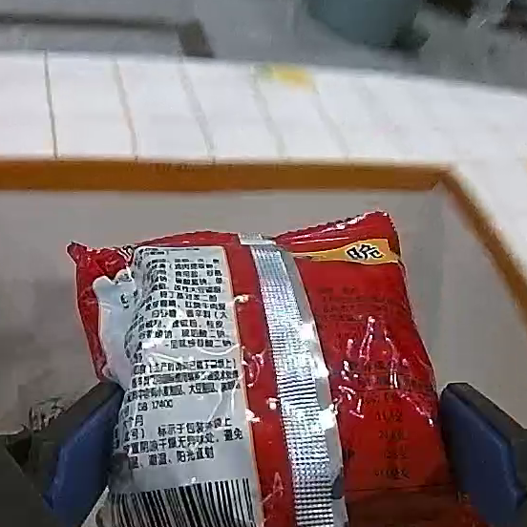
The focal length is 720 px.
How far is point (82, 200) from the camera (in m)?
0.23
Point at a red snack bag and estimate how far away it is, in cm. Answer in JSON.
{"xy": [279, 454], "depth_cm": 12.0}
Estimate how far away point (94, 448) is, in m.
0.11
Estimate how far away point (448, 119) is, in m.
0.54
